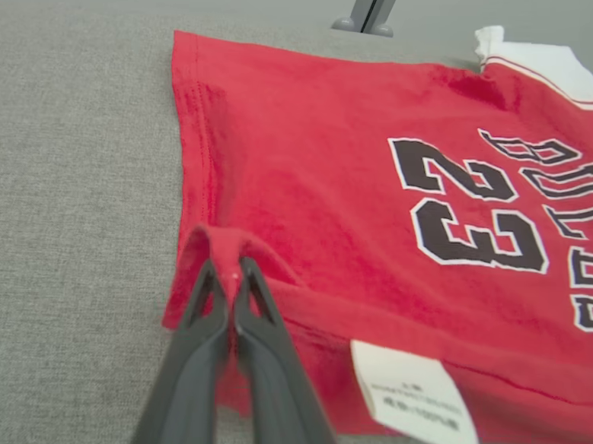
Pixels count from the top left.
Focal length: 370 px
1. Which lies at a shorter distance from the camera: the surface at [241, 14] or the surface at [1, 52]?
the surface at [1, 52]
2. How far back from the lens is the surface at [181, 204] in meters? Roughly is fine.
roughly 0.20 m
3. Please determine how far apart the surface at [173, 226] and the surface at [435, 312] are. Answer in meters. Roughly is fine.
roughly 0.14 m
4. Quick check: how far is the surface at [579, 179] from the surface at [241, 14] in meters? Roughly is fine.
roughly 0.57 m
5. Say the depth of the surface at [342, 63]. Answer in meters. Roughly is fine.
roughly 0.31 m
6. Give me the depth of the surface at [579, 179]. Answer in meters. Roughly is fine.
roughly 0.28 m
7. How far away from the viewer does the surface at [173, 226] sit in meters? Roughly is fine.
roughly 0.19 m
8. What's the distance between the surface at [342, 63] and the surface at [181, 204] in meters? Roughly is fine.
roughly 0.19 m
